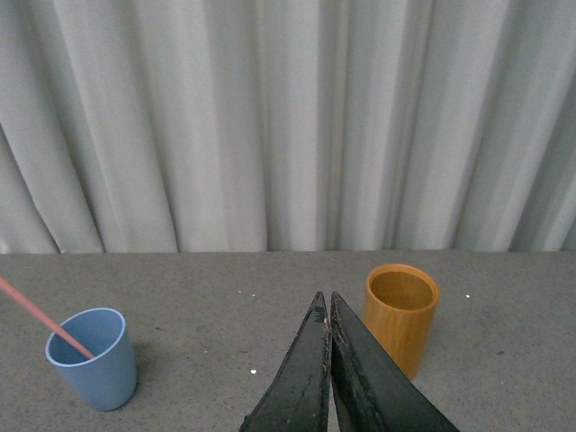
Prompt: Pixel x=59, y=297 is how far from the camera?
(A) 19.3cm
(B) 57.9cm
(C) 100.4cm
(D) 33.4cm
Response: (B) 57.9cm

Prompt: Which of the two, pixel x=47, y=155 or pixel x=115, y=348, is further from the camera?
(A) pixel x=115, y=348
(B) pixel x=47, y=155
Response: (B) pixel x=47, y=155

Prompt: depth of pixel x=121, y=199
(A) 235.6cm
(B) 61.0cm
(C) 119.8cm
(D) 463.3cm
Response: (B) 61.0cm

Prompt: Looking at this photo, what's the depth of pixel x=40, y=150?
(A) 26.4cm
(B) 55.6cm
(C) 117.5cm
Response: (B) 55.6cm

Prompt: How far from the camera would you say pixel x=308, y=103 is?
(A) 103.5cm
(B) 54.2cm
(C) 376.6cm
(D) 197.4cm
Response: (B) 54.2cm

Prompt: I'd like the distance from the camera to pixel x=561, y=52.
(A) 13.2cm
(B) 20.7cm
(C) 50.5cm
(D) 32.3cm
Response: (C) 50.5cm

